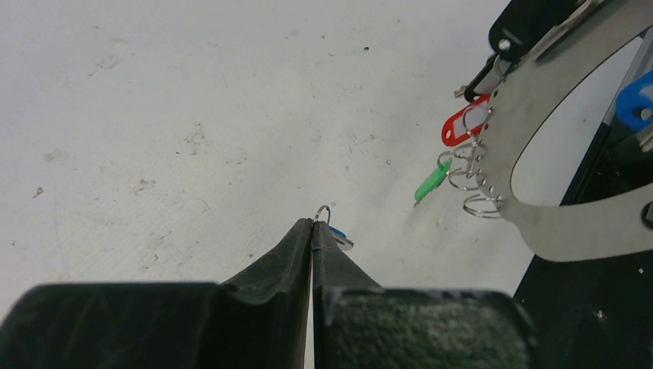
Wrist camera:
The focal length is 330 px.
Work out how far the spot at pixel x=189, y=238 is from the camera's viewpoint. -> Its depth is about 0.312 m.
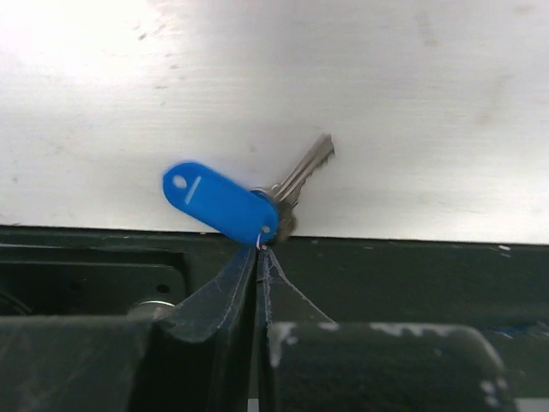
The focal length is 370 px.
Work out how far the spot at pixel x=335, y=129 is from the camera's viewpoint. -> Its depth is about 0.138 m.
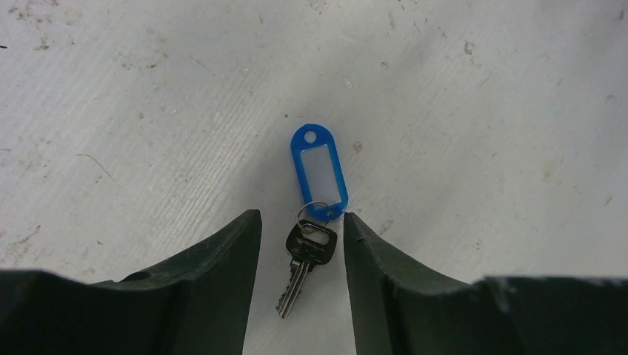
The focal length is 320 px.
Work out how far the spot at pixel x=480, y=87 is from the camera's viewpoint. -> Its depth is about 0.168 m.
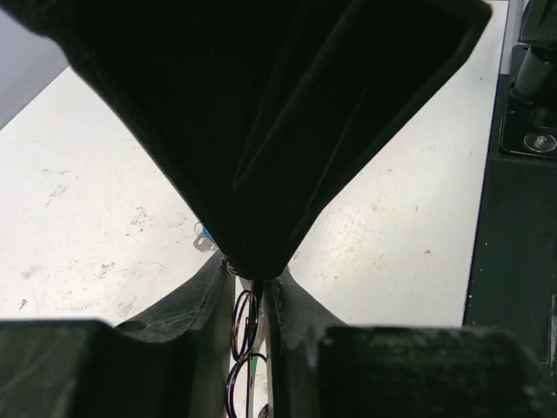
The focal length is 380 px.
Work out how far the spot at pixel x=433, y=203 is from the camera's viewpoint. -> Its depth is about 0.395 m.
